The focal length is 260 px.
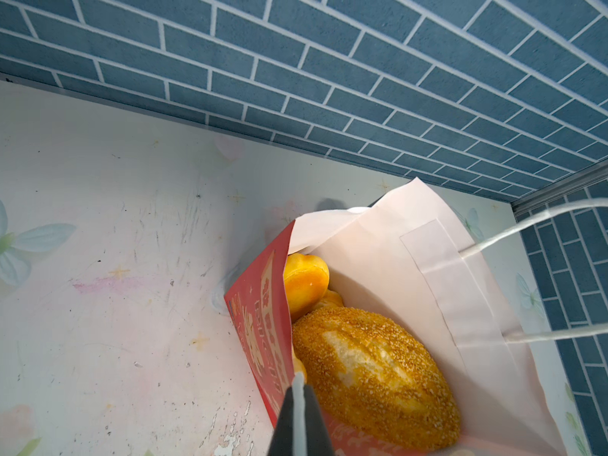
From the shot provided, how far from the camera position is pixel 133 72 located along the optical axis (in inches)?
15.00

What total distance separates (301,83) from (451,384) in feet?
1.33

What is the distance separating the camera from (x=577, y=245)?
26.52 inches

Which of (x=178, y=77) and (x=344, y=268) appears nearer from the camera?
(x=344, y=268)

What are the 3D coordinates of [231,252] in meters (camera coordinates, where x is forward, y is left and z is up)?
(0.398, 0.114, -0.038)

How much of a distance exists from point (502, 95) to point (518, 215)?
1.644 feet

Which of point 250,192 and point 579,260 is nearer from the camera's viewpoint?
point 250,192

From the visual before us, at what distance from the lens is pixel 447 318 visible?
0.20 meters

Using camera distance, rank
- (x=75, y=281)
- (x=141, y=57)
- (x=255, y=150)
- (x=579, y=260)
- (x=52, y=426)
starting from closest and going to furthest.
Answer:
(x=52, y=426), (x=75, y=281), (x=141, y=57), (x=255, y=150), (x=579, y=260)

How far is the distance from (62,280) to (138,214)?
115mm

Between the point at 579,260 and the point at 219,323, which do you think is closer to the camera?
the point at 219,323

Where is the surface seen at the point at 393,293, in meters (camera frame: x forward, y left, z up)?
(0.231, -0.080, -0.057)

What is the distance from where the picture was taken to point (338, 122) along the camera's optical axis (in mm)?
481

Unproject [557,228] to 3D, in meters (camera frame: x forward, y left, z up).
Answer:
(0.715, -0.687, -0.005)

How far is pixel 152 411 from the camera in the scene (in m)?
0.29

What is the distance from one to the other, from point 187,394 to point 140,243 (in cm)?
20.0

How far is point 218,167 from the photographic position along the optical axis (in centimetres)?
44.5

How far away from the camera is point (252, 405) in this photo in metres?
0.33

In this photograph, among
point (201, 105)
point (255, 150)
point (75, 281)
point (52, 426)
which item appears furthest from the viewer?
point (255, 150)

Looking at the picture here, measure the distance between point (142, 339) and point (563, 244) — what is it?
97.9cm

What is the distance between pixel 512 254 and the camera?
27.11 inches

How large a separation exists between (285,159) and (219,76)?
169mm

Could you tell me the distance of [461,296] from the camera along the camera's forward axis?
0.18 meters
